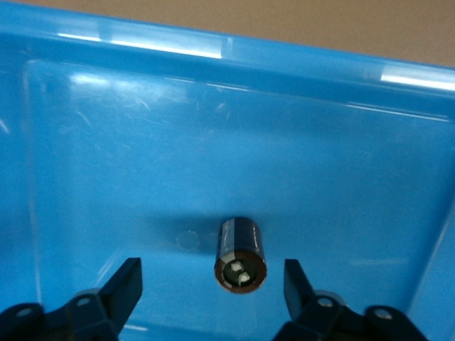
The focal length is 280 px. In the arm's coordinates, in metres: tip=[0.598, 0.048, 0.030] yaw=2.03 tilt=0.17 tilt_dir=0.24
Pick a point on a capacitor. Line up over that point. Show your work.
Capacitor: at (240, 268)
Where the gripper would land: (217, 247)
Offset right in the picture ≈ 0.017 m
Offset up in the picture ≈ 0.010 m, ignoring height (the point only appears below the landing spot because of the viewpoint)
Picture right, in the arm's axes = (cos(yaw), sin(yaw)) = (cos(2.03), sin(2.03)) = (-0.443, 0.896)
Picture up, in the arm's axes = (-sin(yaw), cos(yaw)) = (-0.896, -0.443)
Move = offset right · picture right + offset up · picture up = 0.017 · (-0.443, 0.896) + 0.010 · (-0.896, -0.443) = (-0.016, 0.011) m
Target = tip + move = (0.598, 0.048) + (-0.016, 0.011) = (0.582, 0.059) m
Distance to move = √((-0.016)² + 0.011²) = 0.019 m
Lined up before moving (within 0.02 m)? 0.019 < 0.02, so yes
